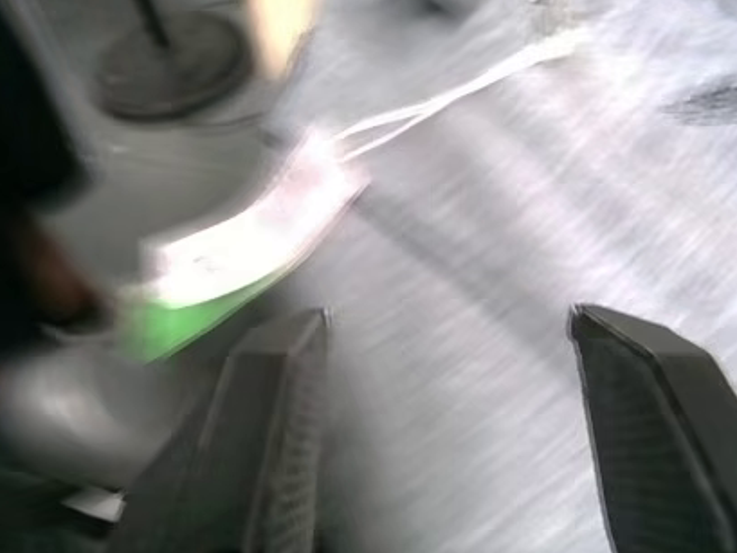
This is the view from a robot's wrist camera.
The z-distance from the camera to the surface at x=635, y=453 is 7.7 centimeters.
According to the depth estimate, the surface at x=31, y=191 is 84.5 centimeters from the camera.
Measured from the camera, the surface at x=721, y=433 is 6.5 centimeters away.
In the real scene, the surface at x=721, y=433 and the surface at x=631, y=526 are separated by 1.9 centimeters, point to point.
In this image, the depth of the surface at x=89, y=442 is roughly 39.0 centimeters.
